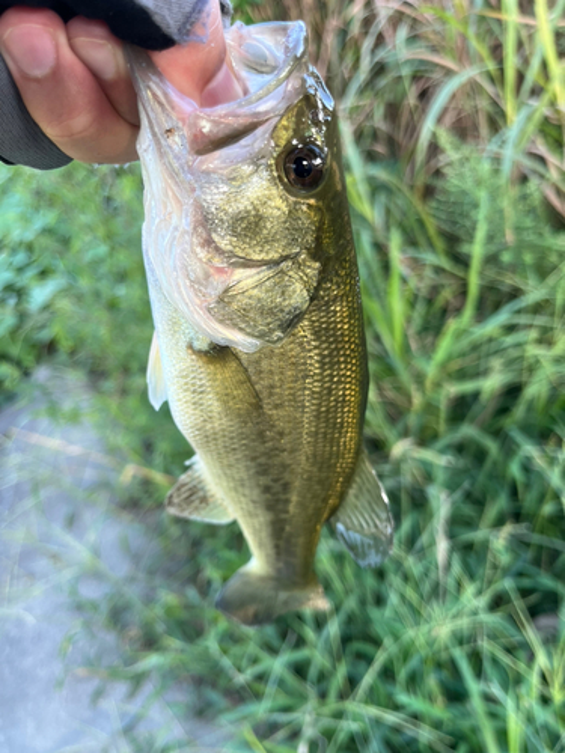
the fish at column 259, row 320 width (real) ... 7.4 cm
